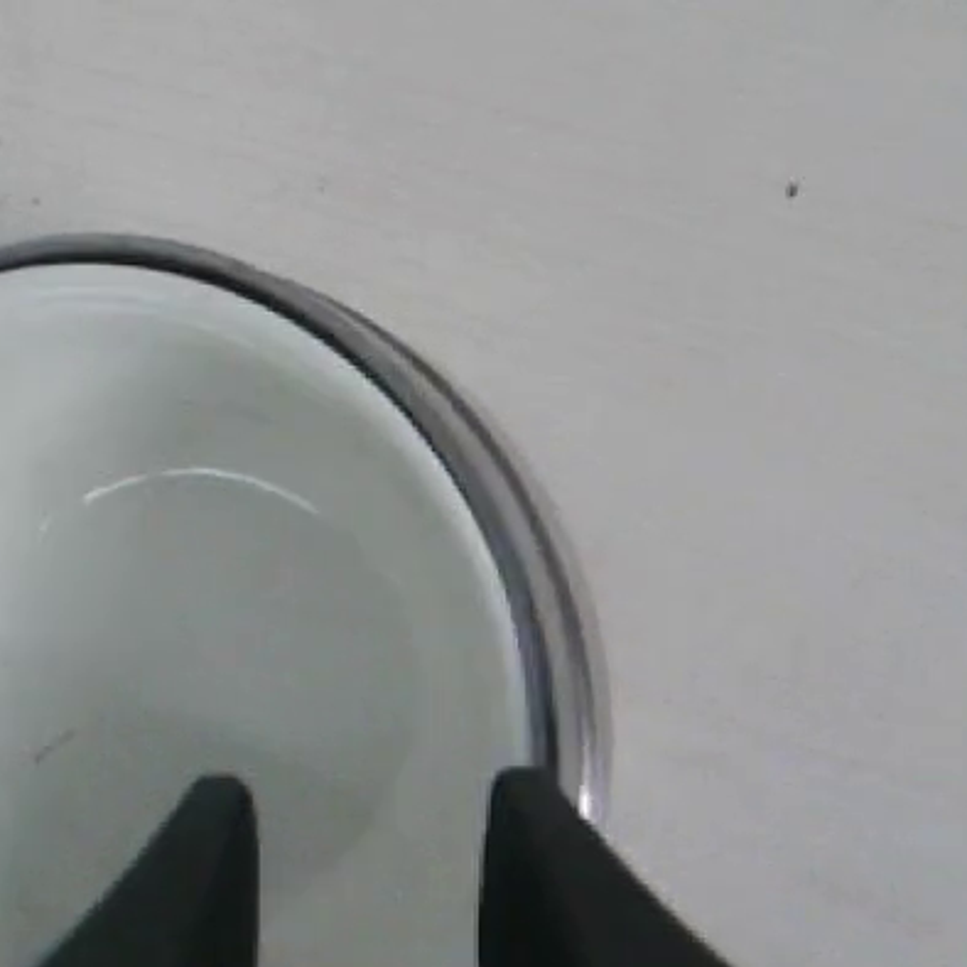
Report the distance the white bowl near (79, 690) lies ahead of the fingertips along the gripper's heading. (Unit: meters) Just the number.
0.099
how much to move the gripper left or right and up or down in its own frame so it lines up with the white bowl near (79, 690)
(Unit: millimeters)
left by 52 / down by 32
